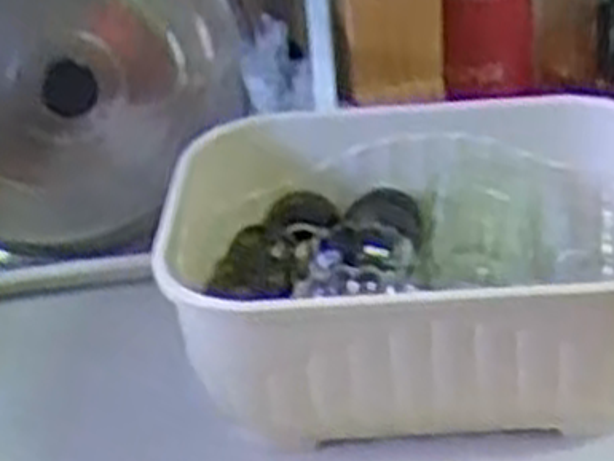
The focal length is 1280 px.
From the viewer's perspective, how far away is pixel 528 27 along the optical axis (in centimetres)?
109.1

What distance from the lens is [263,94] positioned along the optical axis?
0.982 metres

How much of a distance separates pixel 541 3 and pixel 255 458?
0.477 meters

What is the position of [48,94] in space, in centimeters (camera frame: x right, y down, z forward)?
(-19.1, -10.0, 97.0)

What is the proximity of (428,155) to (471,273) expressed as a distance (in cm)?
10.1

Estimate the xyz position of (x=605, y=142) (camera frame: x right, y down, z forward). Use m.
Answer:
(0.206, -0.061, 0.870)

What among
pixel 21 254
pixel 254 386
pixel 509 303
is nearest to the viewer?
pixel 509 303

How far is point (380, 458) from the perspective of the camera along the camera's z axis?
0.797 m

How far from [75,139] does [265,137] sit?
16.2 centimetres

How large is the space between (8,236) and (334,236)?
0.279m

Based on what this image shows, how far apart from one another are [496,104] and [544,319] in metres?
0.233

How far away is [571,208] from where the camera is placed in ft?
2.772

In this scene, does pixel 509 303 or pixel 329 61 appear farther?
pixel 329 61

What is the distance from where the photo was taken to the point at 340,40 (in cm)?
102.1

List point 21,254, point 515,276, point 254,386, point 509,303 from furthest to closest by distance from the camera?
point 21,254 > point 515,276 > point 254,386 > point 509,303

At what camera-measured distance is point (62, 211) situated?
0.990 meters

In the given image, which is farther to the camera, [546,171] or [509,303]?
[546,171]

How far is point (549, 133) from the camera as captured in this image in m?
0.906

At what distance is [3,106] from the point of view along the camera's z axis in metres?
0.963

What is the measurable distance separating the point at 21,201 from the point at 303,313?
1.156 ft

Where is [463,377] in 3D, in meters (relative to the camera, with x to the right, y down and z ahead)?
(0.093, 0.087, 0.755)

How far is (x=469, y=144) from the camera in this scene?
90.5 cm

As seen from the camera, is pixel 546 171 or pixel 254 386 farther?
pixel 546 171
